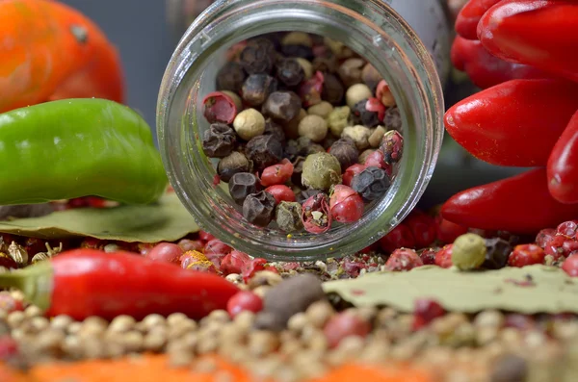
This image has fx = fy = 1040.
The range from the camera to the red chili pepper at (488, 64) is 162 millimetres.
The real-world distance between the bay leaf at (464, 289) and the black peppercorn at (371, 183) is approximately 31 millimetres.
The distance from the camera to the black peppercorn at (371, 183) minus the distance to the bay leaf at (464, 289) comes out to 27 millimetres.
The range from the camera to the red peppercorn at (345, 327) is 116 millimetres.
Between the spot at pixel (94, 51) and the spot at pixel (547, 23), the more distant from the lens is the spot at pixel (94, 51).
The camera is separated from the spot at pixel (229, 97) by 161 millimetres.
